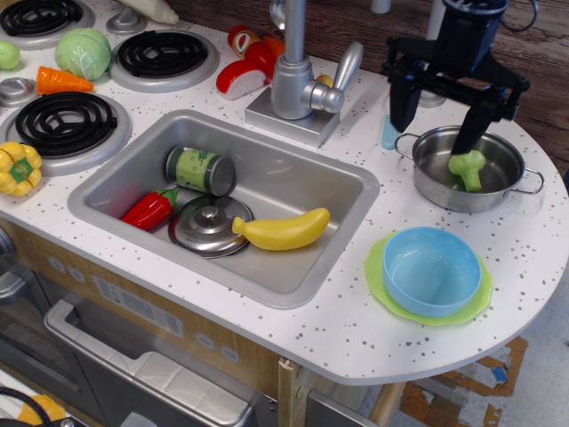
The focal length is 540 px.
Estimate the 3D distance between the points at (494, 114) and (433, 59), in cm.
5.8
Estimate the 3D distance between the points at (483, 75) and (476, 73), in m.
0.004
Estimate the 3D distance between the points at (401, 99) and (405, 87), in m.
0.011
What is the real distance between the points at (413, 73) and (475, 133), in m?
0.062
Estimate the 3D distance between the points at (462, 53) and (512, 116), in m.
0.056
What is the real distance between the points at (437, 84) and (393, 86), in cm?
3.2
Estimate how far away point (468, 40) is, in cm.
34.8
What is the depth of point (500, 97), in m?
0.368
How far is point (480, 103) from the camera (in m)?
0.367
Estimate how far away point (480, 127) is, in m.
0.377
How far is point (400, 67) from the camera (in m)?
0.391
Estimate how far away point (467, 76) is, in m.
0.364
